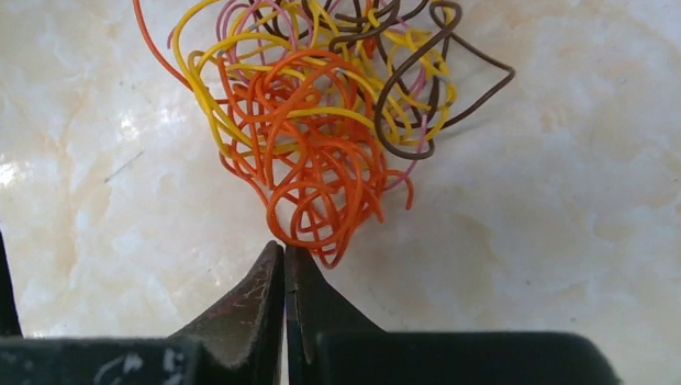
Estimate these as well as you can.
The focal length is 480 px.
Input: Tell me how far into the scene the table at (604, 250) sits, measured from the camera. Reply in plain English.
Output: 16.7 cm from the camera.
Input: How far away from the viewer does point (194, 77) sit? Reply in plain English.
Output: It's about 15.7 cm away.
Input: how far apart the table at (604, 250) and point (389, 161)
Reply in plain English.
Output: Roughly 7.8 cm.
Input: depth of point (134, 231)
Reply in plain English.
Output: Its depth is about 17.9 cm.
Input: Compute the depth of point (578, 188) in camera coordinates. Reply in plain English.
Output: Approximately 16.9 cm.
